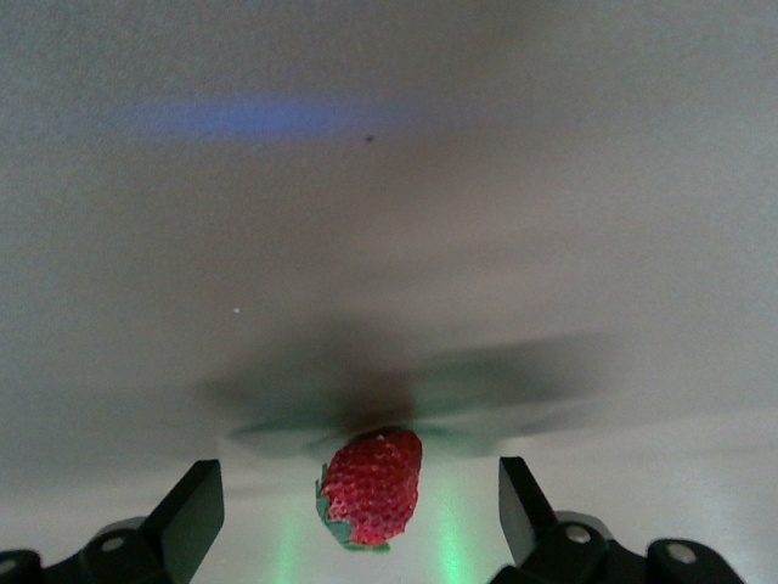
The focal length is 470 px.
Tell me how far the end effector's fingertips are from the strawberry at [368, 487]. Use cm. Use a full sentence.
The strawberry at [368, 487] lies roughly 3.0 cm from the fingertips.
